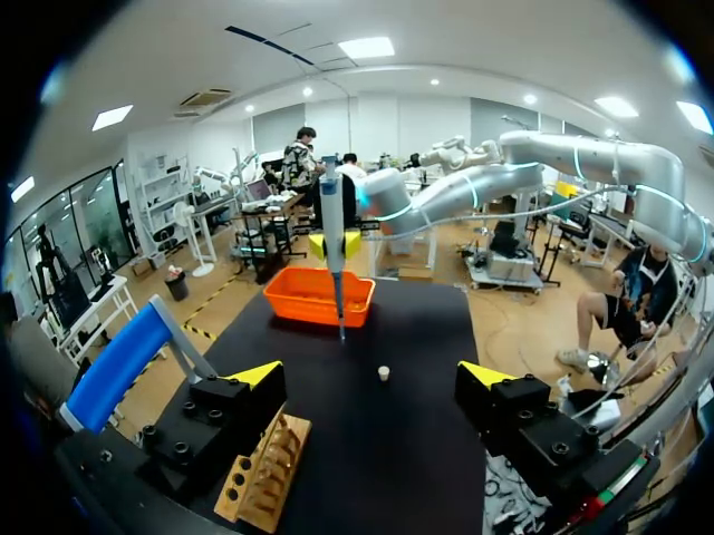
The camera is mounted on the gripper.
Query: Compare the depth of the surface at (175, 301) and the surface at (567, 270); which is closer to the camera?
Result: Between the surface at (175, 301) and the surface at (567, 270), the one more in the foreground is the surface at (175, 301).
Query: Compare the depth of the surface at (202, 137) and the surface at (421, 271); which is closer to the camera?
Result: Between the surface at (202, 137) and the surface at (421, 271), the one more in the foreground is the surface at (421, 271).
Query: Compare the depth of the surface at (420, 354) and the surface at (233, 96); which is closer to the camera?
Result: Between the surface at (420, 354) and the surface at (233, 96), the one more in the foreground is the surface at (420, 354).
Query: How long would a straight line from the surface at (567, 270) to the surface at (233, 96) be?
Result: Measured point to point, the surface at (567, 270) and the surface at (233, 96) are 5.96 meters apart.
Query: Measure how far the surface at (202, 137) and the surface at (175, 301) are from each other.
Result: The distance of the surface at (202, 137) from the surface at (175, 301) is about 3.91 meters.
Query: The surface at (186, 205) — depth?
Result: From where the picture was taken, the surface at (186, 205) is about 2.23 meters away.
